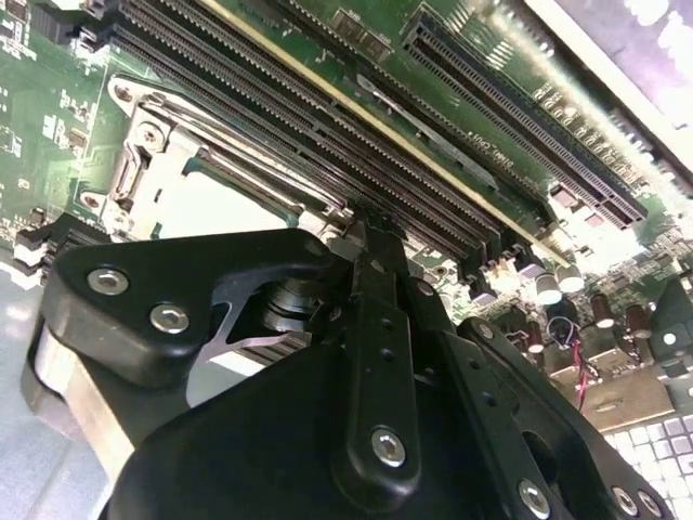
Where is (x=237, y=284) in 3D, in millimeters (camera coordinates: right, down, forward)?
(-23, 6, 91)

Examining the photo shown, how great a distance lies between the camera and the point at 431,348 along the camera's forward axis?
3.84 inches

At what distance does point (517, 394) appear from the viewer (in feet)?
0.323

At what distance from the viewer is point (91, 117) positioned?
141 mm

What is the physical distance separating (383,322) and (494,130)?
2.79 inches

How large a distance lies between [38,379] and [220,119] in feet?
0.288

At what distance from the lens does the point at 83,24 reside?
0.347ft

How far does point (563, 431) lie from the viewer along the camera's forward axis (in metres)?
0.089

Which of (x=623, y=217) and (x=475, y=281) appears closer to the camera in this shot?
(x=623, y=217)

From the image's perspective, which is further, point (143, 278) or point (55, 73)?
point (55, 73)

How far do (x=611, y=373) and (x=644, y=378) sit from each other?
0.48 inches

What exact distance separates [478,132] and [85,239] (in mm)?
155

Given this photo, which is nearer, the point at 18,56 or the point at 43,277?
the point at 18,56

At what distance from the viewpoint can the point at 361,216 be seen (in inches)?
5.82

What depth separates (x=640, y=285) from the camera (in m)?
0.160

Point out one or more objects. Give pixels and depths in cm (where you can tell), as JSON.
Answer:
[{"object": "green circuit board", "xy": [452, 100]}, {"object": "cpu cover", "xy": [162, 179], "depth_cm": 14.6}]

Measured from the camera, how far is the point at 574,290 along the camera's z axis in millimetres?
155

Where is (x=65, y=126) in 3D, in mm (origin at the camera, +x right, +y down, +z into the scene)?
(-95, -45, 144)
